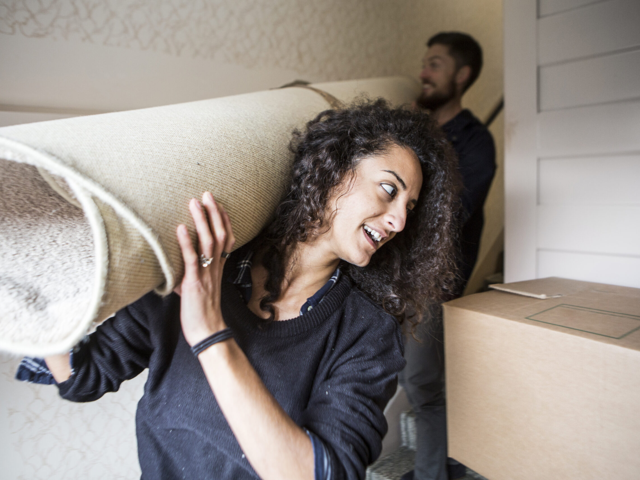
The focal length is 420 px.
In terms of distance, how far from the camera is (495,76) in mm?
2565

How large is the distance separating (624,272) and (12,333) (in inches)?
60.5

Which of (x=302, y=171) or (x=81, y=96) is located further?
(x=81, y=96)

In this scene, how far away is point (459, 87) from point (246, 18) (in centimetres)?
93

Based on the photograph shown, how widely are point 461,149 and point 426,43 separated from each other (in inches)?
29.1

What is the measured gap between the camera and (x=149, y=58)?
1297 mm

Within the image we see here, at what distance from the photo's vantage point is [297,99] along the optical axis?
934 millimetres

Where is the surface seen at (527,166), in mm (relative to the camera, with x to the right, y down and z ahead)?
(736, -261, 1511)

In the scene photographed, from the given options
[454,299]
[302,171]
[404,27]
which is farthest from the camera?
[404,27]

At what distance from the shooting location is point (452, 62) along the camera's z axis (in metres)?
1.84

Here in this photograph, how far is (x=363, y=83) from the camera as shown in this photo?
1256 millimetres

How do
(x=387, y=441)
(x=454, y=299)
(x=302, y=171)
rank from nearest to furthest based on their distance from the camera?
(x=302, y=171)
(x=454, y=299)
(x=387, y=441)

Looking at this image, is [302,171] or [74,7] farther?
[74,7]

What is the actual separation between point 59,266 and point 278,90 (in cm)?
62

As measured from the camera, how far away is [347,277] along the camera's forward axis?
100 cm

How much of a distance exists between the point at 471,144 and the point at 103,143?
1.45 metres

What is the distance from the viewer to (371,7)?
83.0 inches

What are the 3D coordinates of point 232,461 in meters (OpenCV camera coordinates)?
(-0.17, 0.42, 0.81)

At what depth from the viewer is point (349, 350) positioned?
2.89ft

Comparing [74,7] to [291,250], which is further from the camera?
[74,7]

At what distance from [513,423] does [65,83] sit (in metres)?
1.42

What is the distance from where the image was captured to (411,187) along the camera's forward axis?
89 centimetres

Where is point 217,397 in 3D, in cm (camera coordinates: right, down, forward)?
(-17, 26, 69)
